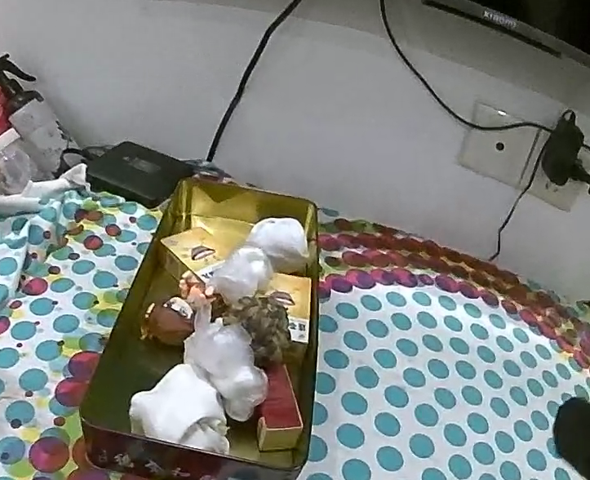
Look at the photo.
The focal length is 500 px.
Input: What's the depth of the spot at (265, 348) in this frame? Roughly is fine. Use a full sentence.
Output: Relative to the camera, the spot at (265, 348) sits at a depth of 35cm.
Input: Say which is nearer to the lens: the spot at (108, 104) or the spot at (377, 35). Use a full sentence.
Output: Looking at the spot at (108, 104) and the spot at (377, 35), what sits nearer the lens is the spot at (377, 35).
Input: Where along the depth axis is the spot at (104, 242), counting from the camera? Roughly is fine. Use a full sentence.
Output: In this image, the depth of the spot at (104, 242) is roughly 51cm.
Input: how far between the spot at (265, 348) and the spot at (389, 292)
Roughly is fine. Use a full sentence.
Output: The straight-line distance between the spot at (265, 348) and the spot at (389, 292) is 23cm.
Input: Are the camera and the spot at (521, 220) separated by more than 50cm?
Output: Yep
Input: how far is it the spot at (108, 104) to the spot at (104, 242)
Roughly is fine. Use a full sentence.
Output: distance from the spot at (108, 104) to the spot at (104, 242) is roughly 23cm
Input: How far is the spot at (108, 250) from where the picture was taken? Roughly is fine. Use a full sentence.
Output: The picture puts the spot at (108, 250) at a depth of 50cm.
